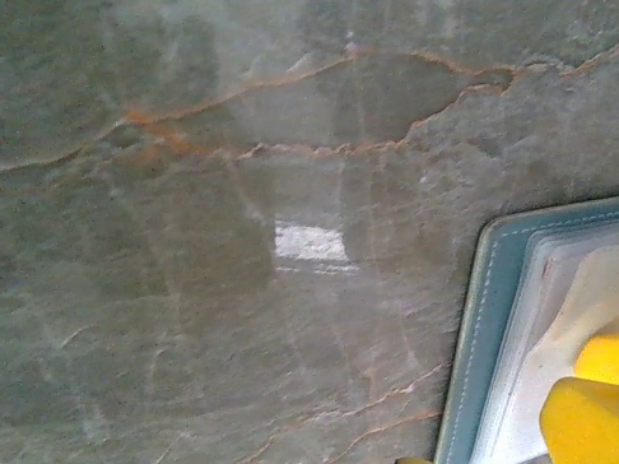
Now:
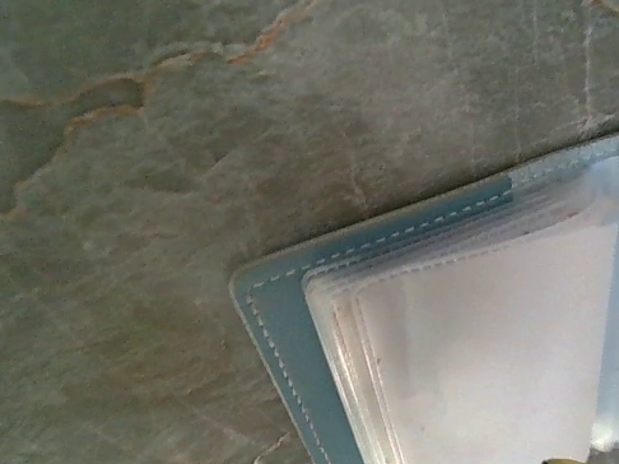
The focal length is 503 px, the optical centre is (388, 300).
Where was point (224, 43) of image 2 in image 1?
[565, 63]
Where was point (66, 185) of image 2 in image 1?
[438, 131]
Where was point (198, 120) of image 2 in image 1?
[526, 109]
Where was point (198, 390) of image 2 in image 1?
[414, 313]
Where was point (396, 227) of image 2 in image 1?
[587, 213]
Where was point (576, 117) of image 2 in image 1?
out of view
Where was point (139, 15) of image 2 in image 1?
[537, 32]
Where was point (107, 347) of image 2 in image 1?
[385, 263]
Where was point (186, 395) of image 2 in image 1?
[405, 316]
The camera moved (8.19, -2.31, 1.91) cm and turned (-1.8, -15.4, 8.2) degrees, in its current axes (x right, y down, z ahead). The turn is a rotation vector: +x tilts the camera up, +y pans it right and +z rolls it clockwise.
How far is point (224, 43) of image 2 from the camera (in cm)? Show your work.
Same point in image 1: (565, 63)
Lens distortion: small
Corrected for the turn = (565, 63) rotated by (1.8, 15.4, -8.2) degrees = (696, -28)
Shift in x = 696 - 224 = 472 px
Pixels from centre = 696 - 388 = 308 px
Depth = (focal length * move right - pixels from centre * move ahead) / shift = (503 * 8.19 - 308 * 1.91) / 472 = (4119.57 - 588.28) / 472 = 3531.29 / 472 = 7.5 cm
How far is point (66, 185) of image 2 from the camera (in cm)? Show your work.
Same point in image 1: (438, 131)
Lens distortion: small
Corrected for the turn = (438, 131) rotated by (1.8, 15.4, -8.2) degrees = (554, 87)
Shift in x = 554 - 66 = 488 px
Pixels from centre = 554 - 388 = 166 px
Depth = (focal length * move right - pixels from centre * move ahead) / shift = (503 * 8.19 - 166 * 1.91) / 488 = (4119.57 - 317.06) / 488 = 3802.51 / 488 = 7.8 cm
